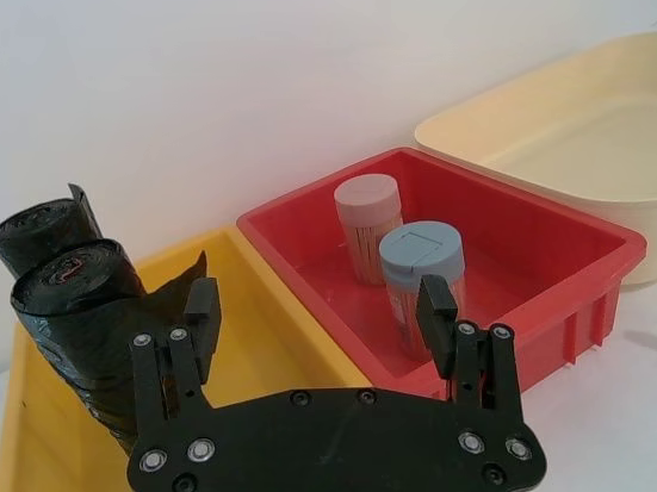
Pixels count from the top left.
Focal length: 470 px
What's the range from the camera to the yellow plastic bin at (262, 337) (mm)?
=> 391
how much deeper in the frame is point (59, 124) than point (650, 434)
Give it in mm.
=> 98
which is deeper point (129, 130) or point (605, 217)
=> point (129, 130)
